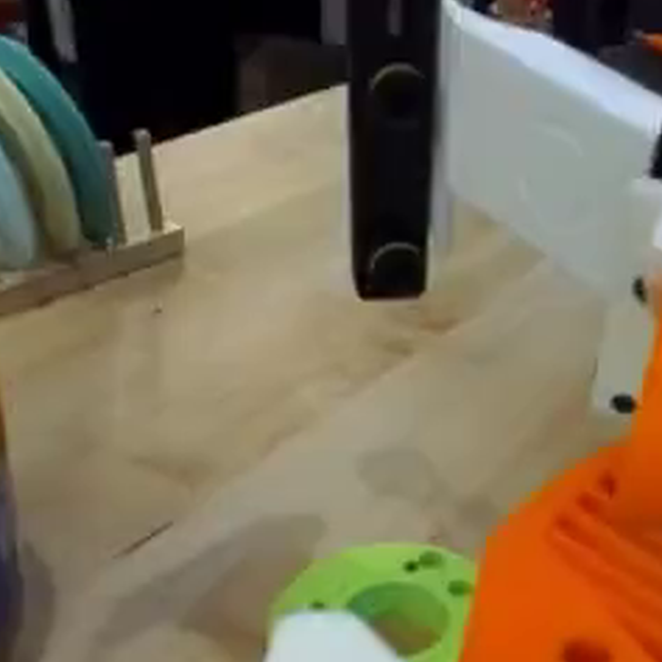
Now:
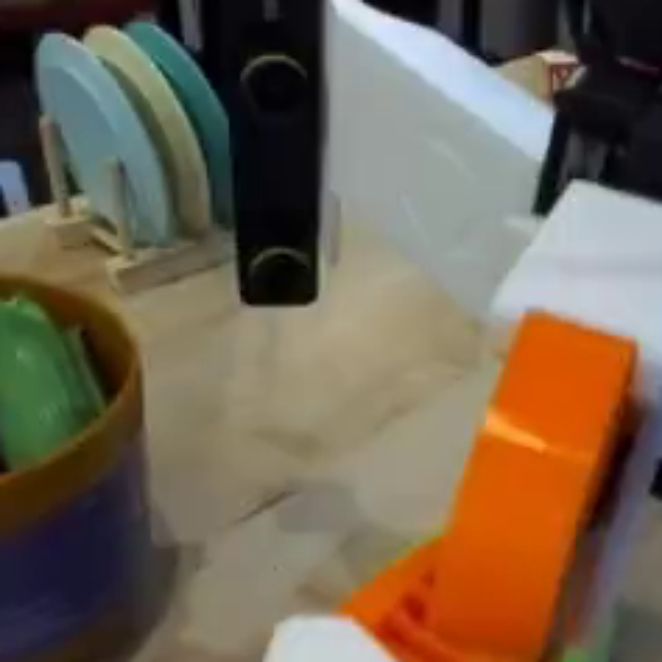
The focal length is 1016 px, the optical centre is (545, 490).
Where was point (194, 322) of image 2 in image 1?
[67, 347]
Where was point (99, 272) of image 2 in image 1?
out of view
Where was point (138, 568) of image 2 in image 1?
[10, 612]
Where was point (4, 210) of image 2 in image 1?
out of view
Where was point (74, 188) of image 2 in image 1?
out of view
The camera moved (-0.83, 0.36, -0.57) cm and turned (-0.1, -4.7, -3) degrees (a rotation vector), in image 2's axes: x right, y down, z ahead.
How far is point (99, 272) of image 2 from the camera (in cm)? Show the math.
Match in image 1: out of view, so can't triangulate
Depth by eye ~ 57.0 cm
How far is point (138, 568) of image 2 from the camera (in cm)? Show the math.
Match in image 1: (10, 612)
Lens distortion: small
Without the rotation = (10, 612) rotated by (0.1, 4.7, 3) degrees = (107, 581)
Disparity in x = 107 - 138 = -31 px
Pixels from centre = 107 - 545 = -438 px
Depth = (focal length * move right - pixels from centre * move ahead) / disparity = (1016 * (-0.83) - (-438) * (-0.57)) / (-31) = (-843.28 - 249.66) / (-31) = -1092.94 / (-31) = 35.3 cm
